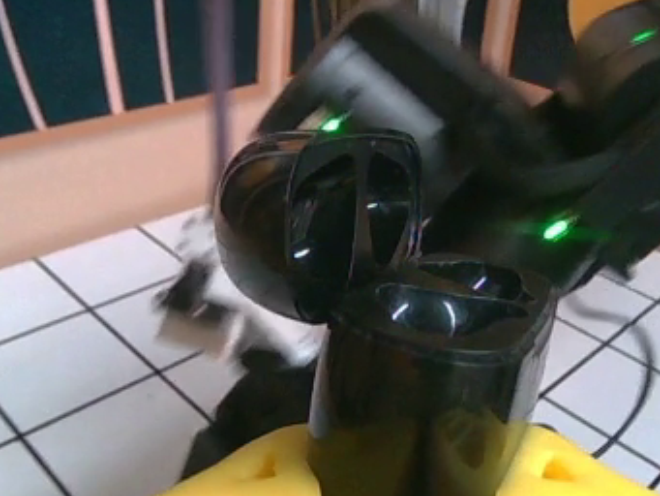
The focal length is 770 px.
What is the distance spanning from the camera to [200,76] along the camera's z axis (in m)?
0.750

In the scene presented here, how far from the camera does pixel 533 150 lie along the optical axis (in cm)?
23.6

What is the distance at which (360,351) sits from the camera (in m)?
0.072

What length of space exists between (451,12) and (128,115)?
17.22 inches

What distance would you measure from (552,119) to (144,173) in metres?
0.543

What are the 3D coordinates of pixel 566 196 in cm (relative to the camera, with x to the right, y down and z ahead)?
(7.3, -1.6, 23.0)

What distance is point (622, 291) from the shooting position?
705 mm

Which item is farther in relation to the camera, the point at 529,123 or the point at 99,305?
the point at 99,305

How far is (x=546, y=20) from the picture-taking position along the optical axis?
857mm

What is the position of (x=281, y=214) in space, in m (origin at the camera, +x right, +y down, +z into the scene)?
(-0.005, -0.003, 0.076)

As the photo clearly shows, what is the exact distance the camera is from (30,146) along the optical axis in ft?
2.159

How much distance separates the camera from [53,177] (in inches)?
26.91

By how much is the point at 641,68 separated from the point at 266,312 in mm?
165

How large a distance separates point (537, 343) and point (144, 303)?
23.44 inches

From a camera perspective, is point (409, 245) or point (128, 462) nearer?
point (409, 245)

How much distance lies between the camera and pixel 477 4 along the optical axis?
3.005 ft

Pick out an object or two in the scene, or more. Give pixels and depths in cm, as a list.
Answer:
- charging case [430,409]: 7.0 cm

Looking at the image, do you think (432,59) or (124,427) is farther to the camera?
(124,427)
